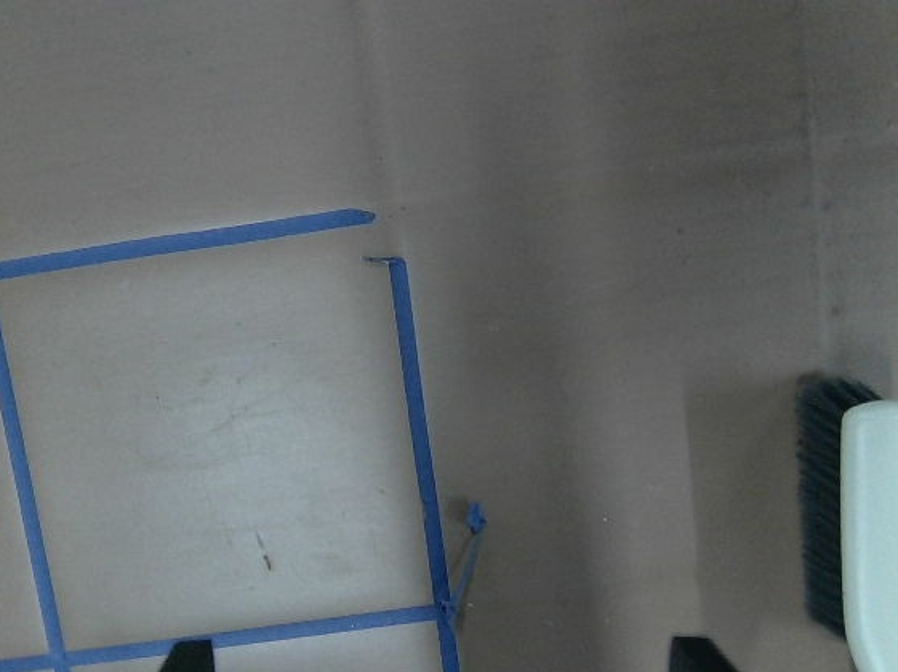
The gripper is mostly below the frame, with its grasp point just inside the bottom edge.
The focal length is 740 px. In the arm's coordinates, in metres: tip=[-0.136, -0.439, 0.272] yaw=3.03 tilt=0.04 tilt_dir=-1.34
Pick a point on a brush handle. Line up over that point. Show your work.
Brush handle: at (871, 423)
Where the gripper would land: (421, 447)
Offset right in the image ~ 0.228 m
Offset up in the image ~ 0.016 m
Image right, in the arm's axes = (cos(yaw), sin(yaw)) = (cos(3.03), sin(3.03)) = (-0.994, 0.111)
Image up, in the arm's axes = (-sin(yaw), cos(yaw)) = (-0.111, -0.994)
Move = offset right * image right + offset up * image up = 0.228 * (-0.994, 0.111) + 0.016 * (-0.111, -0.994) = (-0.228, 0.009) m
Target = tip + move = (-0.136, -0.439) + (-0.228, 0.009) = (-0.364, -0.430) m
Length of the move = sqrt((-0.228)**2 + 0.009**2) = 0.228 m
Lined up already (within 0.02 m)? 0.228 >= 0.02, so no
